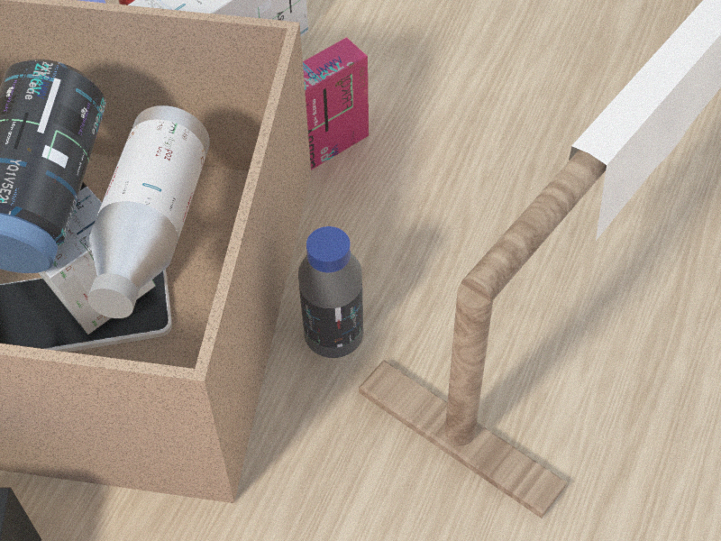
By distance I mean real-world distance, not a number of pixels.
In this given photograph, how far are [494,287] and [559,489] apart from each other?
0.197 m

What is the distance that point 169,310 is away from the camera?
915 mm

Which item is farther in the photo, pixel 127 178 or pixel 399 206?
pixel 399 206

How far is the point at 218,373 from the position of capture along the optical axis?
731 mm

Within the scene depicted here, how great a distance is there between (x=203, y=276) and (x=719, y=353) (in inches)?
15.70

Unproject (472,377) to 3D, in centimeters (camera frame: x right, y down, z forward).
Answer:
(7.2, 6.8, 76.5)

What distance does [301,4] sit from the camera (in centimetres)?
106.6

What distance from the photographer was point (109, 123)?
0.979 m

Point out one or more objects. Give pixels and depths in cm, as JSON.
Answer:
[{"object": "box", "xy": [336, 100], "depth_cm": 96.1}]

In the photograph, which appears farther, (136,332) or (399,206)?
(399,206)

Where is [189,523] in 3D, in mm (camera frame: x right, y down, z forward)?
(-118, 174, 825)

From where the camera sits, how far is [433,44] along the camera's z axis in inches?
42.83

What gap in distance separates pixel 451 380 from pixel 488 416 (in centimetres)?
10.2

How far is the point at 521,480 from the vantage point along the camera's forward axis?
82.7 centimetres

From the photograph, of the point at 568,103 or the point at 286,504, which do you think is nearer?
the point at 286,504

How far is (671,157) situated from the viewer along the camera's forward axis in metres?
1.007

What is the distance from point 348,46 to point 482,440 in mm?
331

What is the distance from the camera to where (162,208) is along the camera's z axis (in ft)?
2.640
